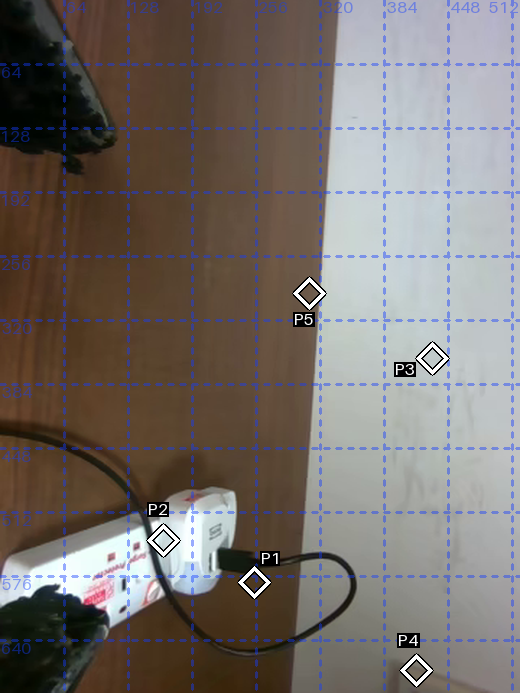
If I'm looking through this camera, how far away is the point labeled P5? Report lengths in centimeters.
around 60.4 cm

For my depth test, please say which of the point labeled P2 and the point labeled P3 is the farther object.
the point labeled P3

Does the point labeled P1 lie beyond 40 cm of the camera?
yes

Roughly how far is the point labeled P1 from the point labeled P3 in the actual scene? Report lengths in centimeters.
around 32.9 cm

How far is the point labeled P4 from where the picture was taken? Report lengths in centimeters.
around 51.4 cm

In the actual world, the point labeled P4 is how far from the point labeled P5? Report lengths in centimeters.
around 46.7 cm

